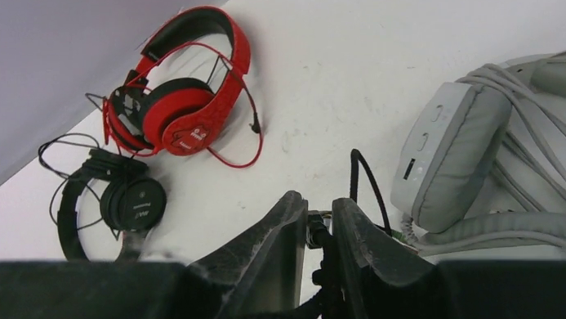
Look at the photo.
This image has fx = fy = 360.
Input: If an object sitting exactly at the photo's centre swapped places with the red headphones near (179,114), which way would the red headphones near (179,114) move, right or left?
Output: Right.
Input: Counting everything to the gripper's left as seen by the camera, is the red headphones near (179,114) one of the things counted?
Output: Yes.
